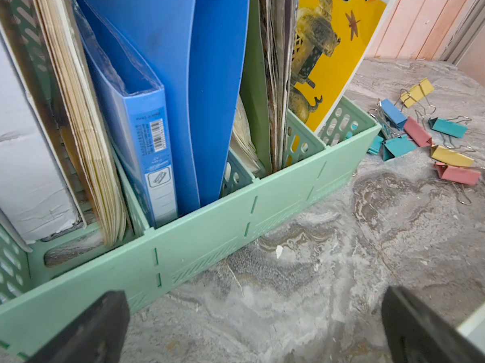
You're looking through the wrist camera. How would you move to aim straight at the blue folder at column 179, row 14?
Answer:
Translate 30 mm left and 83 mm up.
In the photo, does the yellow clip at column 443, row 155 appear to the left of the hand? True or false?
Answer:
false
What direction, left or right, puts the gripper in line with the pink binder clip at column 416, row 131?
Answer:
Pretty sure it's right.
Current distance from fingertips to the green organizer at column 26, row 297?
Answer:
Close to 114 mm.
How far forward along the tool axis does the yellow clip at column 443, row 155 sit relative to the gripper's fingertips?
Answer:
281 mm.
